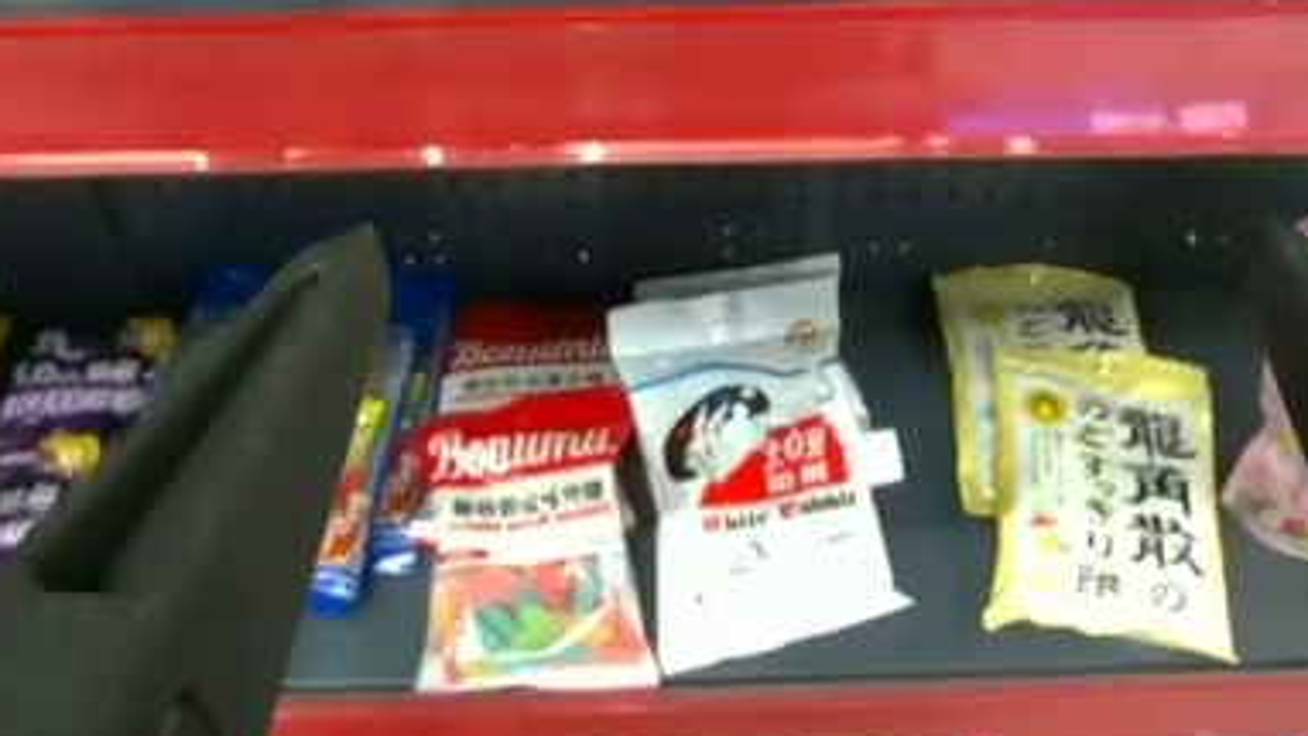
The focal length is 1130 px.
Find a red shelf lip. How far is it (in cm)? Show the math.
Pixel: (1028, 77)
Edges: (727, 3), (730, 157)
Span in the image = √((730 - 727)² + (157 - 3)²) = 154 px
Physical span ≈ 4.0 cm
Depth = focal length × physical span / span in the image = 1130 × 4.0 / 154 = 29.4 cm
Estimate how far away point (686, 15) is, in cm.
28.6
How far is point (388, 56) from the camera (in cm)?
28.9
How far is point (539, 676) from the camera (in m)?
0.586
